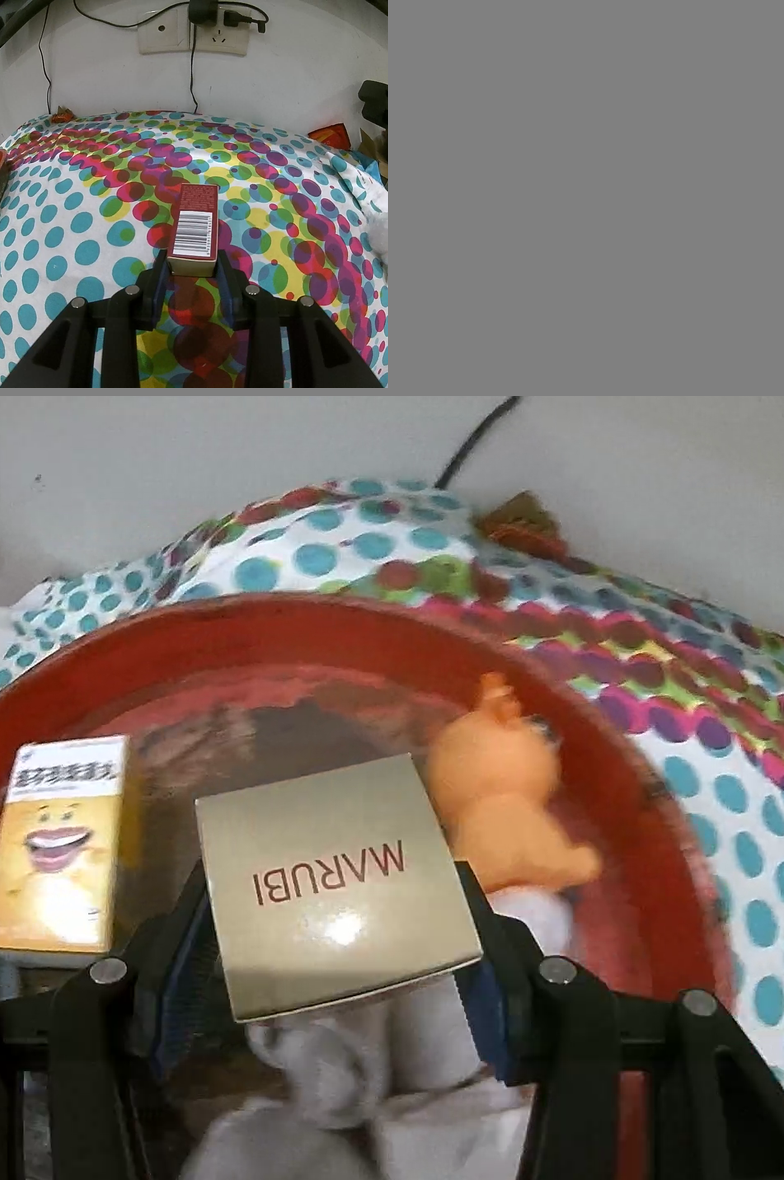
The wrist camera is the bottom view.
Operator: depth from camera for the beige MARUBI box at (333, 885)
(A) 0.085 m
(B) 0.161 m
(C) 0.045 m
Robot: (A) 0.085 m
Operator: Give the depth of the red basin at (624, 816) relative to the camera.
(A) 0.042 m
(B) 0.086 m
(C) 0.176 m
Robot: (C) 0.176 m
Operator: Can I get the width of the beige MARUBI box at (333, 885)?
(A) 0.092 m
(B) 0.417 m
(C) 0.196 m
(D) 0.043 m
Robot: (D) 0.043 m
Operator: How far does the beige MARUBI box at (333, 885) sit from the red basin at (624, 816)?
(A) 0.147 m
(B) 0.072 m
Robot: (A) 0.147 m
